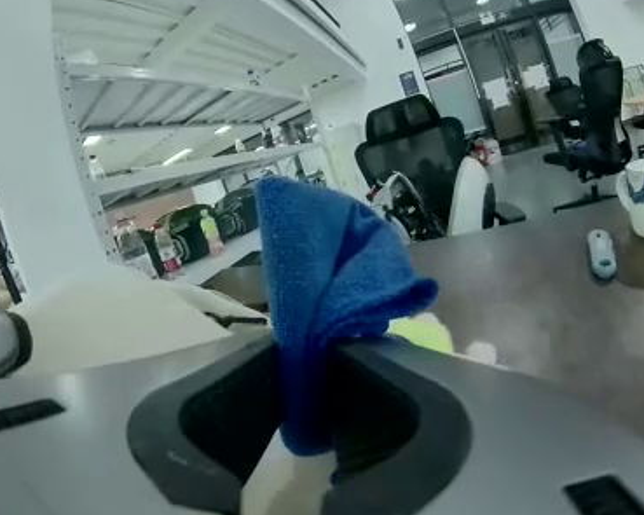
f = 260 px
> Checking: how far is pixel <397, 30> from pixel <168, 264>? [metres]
Roughly 5.57 m
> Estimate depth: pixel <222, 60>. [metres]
Roughly 2.47 m
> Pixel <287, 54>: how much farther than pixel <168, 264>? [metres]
Roughly 2.06 m
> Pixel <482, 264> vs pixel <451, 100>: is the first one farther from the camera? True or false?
False
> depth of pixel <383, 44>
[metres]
Roughly 4.00 m
